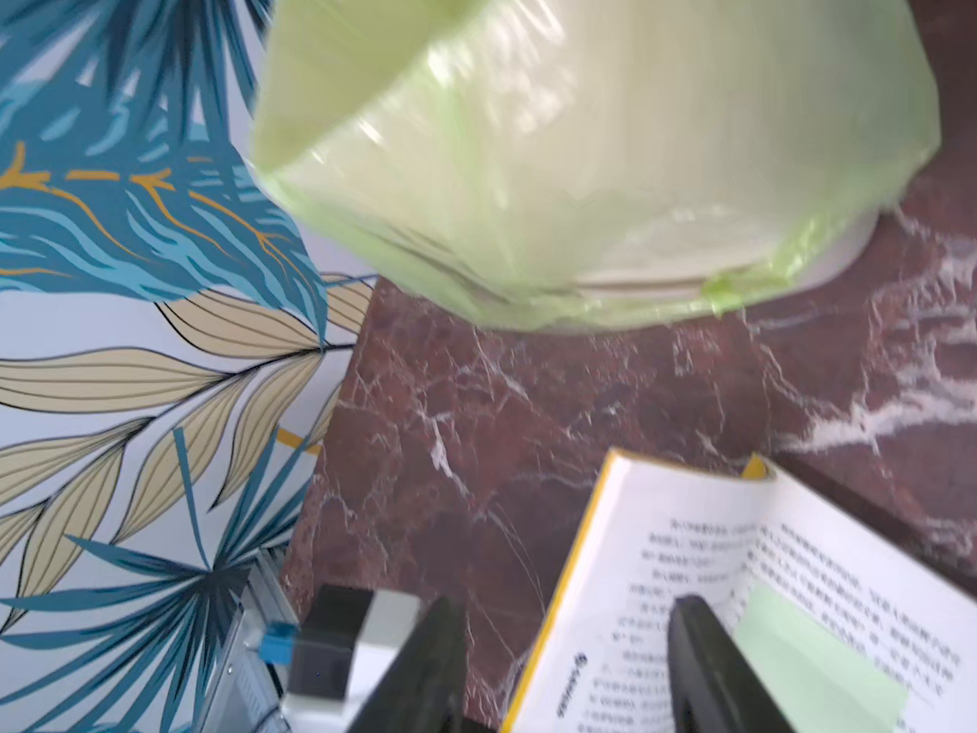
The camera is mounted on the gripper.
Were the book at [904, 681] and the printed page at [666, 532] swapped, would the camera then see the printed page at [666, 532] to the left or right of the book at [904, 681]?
right
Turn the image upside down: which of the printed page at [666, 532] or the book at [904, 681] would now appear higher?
the book
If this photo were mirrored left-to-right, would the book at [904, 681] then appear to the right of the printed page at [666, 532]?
no
